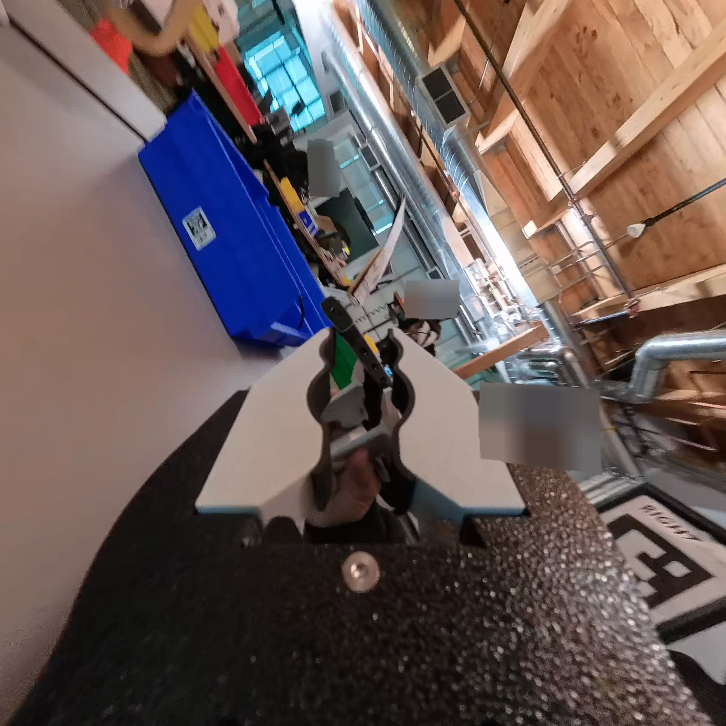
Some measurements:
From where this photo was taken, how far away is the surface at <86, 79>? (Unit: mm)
About 358mm
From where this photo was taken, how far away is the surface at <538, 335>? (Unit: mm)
About 3986mm
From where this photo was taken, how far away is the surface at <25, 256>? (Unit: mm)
About 178mm
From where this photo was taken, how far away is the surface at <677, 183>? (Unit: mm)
About 2402mm
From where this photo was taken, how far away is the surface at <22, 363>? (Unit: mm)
About 150mm
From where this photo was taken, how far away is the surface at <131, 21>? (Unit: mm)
About 285mm
